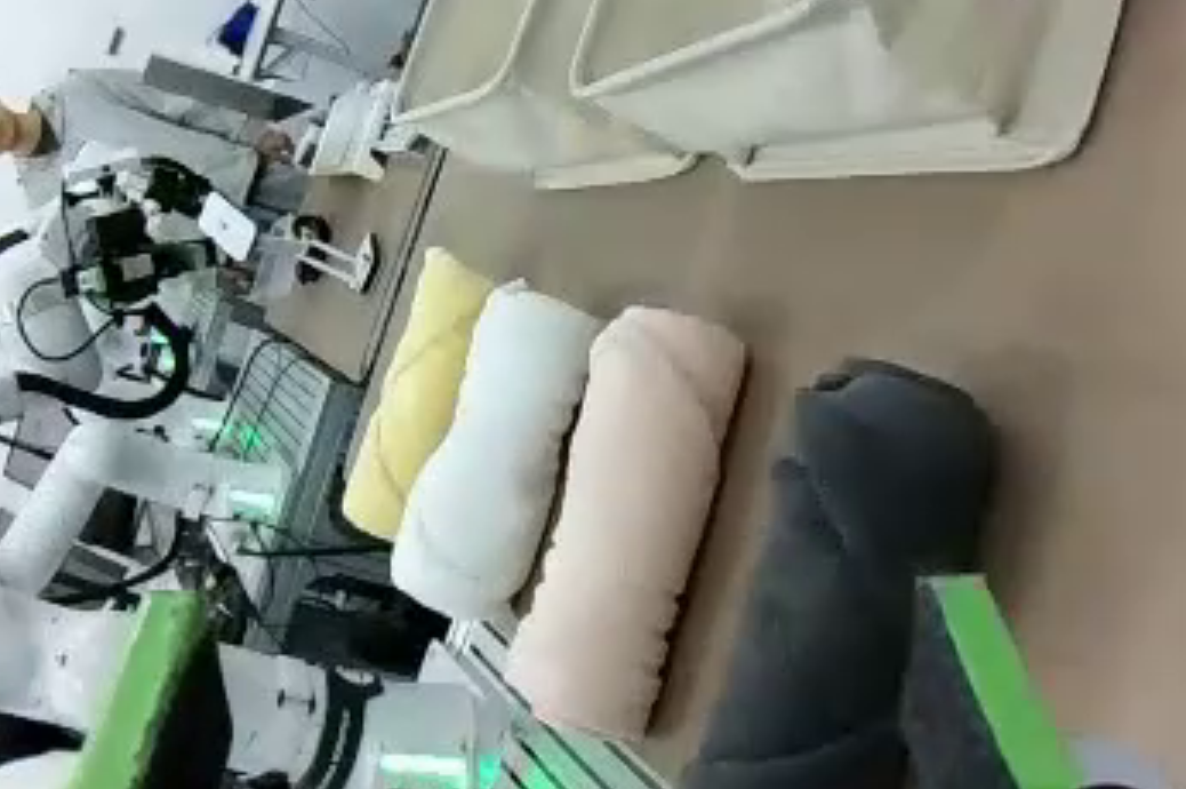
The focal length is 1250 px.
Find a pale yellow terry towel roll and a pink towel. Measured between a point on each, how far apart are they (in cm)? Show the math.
Pale yellow terry towel roll: at (426, 365), depth ≈ 94.1 cm
Pink towel: at (639, 492), depth ≈ 59.7 cm
Offset across the image ≈ 15.4 cm
Depth offset = 94.1 − 59.7 = 34.4 cm
Total distance = √(offset across the image² + depth offset²) = √(15.4² + 34.4²) = 37.7 cm
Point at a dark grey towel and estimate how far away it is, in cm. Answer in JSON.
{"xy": [882, 481], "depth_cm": 42.2}
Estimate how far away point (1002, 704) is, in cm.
11.0
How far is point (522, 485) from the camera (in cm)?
76.3
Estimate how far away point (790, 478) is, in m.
0.45
